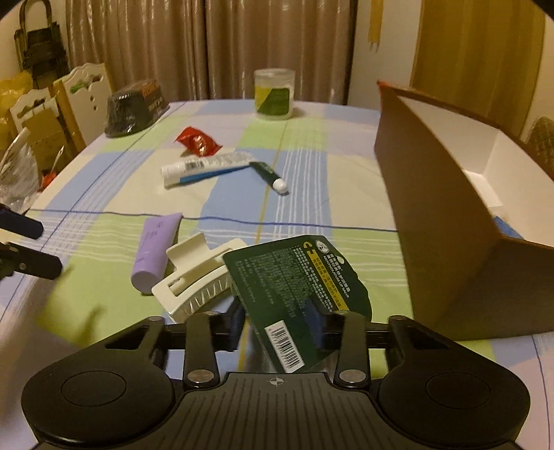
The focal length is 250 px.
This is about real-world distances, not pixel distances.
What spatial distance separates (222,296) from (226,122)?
390 millimetres

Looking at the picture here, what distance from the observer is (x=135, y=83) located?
0.465 m

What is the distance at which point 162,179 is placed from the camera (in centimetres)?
33.1

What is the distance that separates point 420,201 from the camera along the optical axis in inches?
7.98

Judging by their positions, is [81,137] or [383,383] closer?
[383,383]

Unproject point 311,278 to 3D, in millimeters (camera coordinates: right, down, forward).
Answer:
(19, 21, 140)

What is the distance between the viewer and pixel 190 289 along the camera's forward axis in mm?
176

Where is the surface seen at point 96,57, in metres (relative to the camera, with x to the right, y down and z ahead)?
(-1.209, -1.222, 1.083)

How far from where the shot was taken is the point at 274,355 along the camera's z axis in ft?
0.369

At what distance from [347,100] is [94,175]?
1356 millimetres

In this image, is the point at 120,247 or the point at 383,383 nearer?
the point at 383,383

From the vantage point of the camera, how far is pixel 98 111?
0.881m

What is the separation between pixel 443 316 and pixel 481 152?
394mm

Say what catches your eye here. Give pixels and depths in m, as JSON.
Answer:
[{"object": "dark green printed packet", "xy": [298, 277], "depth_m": 0.137}]

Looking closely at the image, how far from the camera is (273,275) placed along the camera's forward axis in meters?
0.136

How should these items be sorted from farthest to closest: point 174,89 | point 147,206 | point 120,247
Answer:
point 174,89 → point 147,206 → point 120,247

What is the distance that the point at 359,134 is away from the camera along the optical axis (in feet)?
1.461

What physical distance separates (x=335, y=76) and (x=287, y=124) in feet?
3.398
